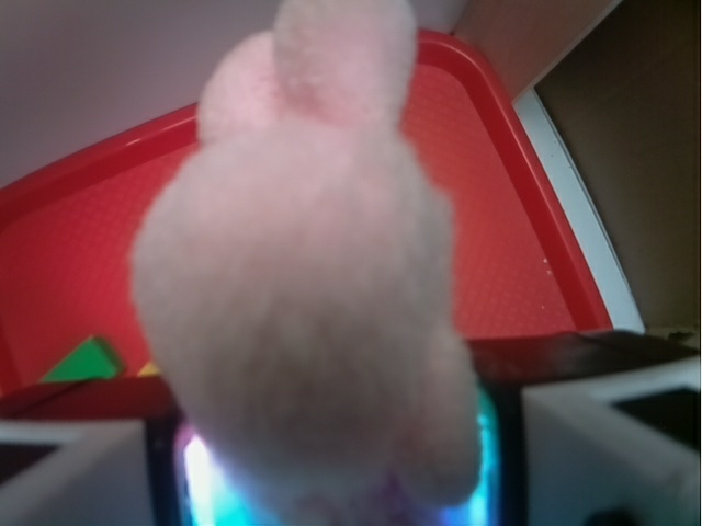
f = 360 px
Query: Estimate how far the point at [187, 133] lies from the point at [111, 251] in the physical scene. Give it in cm. A rough figure will do.
Result: ~10 centimetres
Query: Estimate how far the point at [117, 270] lies from the point at [689, 236] in the physical scene. Give it in cm. A rough figure will do.
Result: ~37 centimetres
Query: Estimate how far the point at [147, 197] lies from the point at [83, 265] in the physical scene. Give it in cm. A rough figure will do.
Result: ~6 centimetres
Query: Under 17 centimetres from the camera, the point at [649, 271]?
Result: nope
Query: Along the viewing direction, how far away is the point at [111, 251], in cm? A rough figure will do.
Result: ~24 centimetres
Query: What depth does the camera see the point at [689, 236] at, in cm? A rough figure will do.
Result: ~21 centimetres
Query: Range to the point at [147, 197], in cm? A rough figure will do.
Result: ~24 centimetres
Query: Find the depth of the point at [187, 133]. Give it in cm. A rough figure will do.
Result: ~24 centimetres
